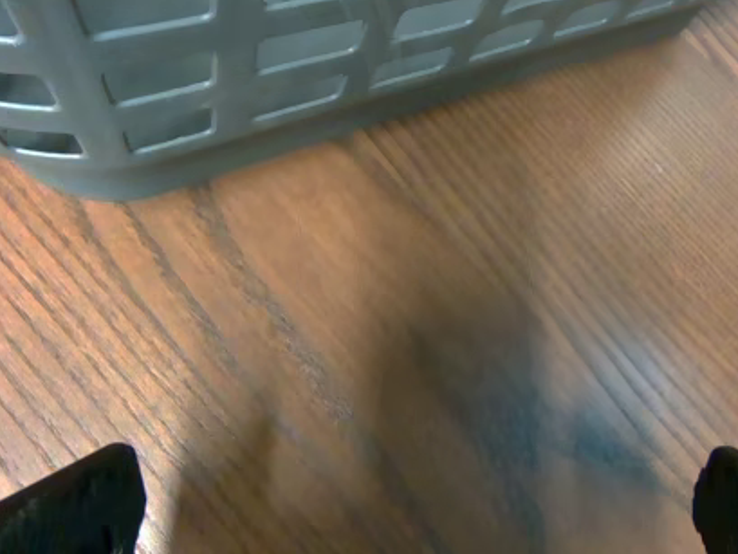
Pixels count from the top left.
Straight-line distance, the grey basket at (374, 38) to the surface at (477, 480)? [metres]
0.135
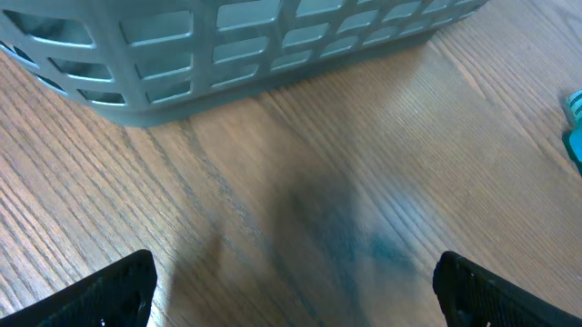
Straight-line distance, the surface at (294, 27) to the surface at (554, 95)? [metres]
0.332
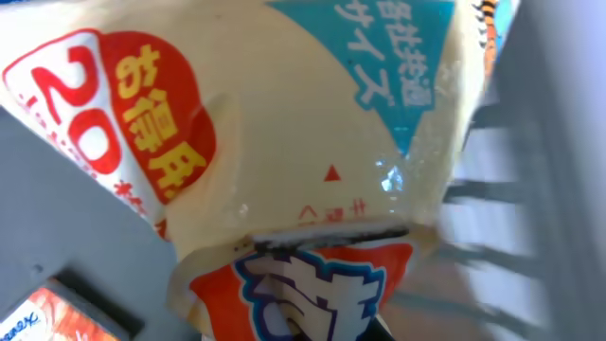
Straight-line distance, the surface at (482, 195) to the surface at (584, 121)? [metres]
0.047
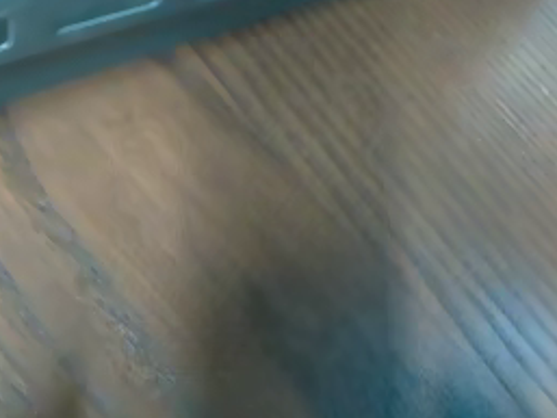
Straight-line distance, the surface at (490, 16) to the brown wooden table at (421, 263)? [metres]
0.107
